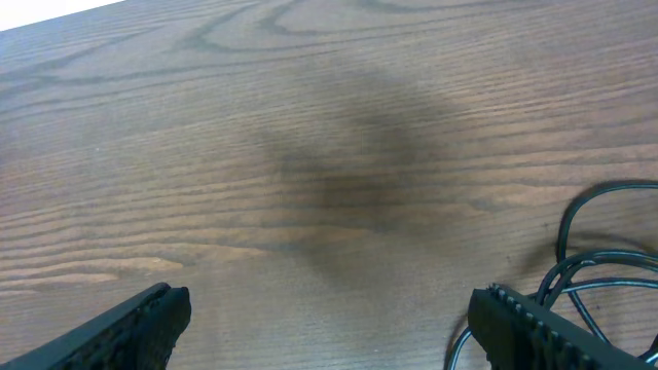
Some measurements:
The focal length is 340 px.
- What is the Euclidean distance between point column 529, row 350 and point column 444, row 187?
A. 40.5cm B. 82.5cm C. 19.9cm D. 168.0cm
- C
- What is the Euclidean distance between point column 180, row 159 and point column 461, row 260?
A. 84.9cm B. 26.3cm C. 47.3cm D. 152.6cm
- B
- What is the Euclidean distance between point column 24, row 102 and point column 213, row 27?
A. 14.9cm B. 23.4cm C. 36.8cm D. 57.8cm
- B
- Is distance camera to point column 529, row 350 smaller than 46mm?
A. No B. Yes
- A
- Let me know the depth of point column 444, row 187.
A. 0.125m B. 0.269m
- B
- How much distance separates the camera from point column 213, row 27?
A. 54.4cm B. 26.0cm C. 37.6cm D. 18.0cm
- C
